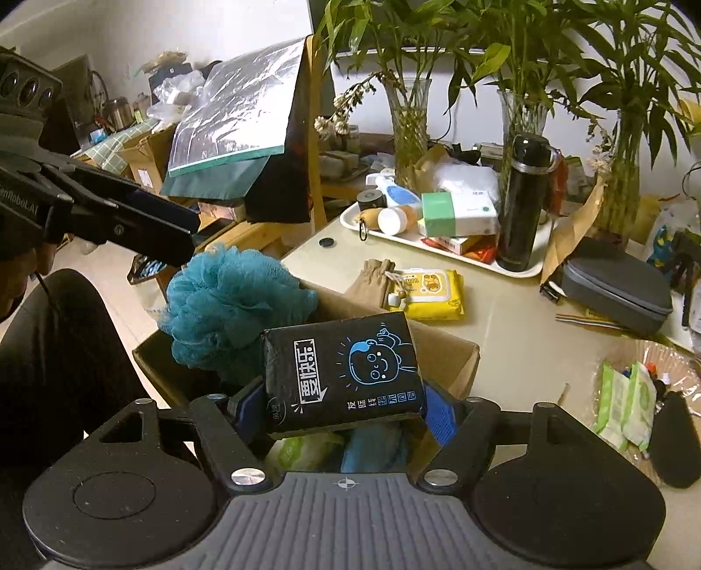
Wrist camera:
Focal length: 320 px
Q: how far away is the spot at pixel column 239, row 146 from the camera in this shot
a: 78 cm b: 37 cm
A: a
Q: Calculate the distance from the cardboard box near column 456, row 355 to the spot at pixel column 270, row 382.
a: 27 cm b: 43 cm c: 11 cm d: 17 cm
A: d
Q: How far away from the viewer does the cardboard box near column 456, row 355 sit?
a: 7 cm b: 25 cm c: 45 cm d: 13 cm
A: b
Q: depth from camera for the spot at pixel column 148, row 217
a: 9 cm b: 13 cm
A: b
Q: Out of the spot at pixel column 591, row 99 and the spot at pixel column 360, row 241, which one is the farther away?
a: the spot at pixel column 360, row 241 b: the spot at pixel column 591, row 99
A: a
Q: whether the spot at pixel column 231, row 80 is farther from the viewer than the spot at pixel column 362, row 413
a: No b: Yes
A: b
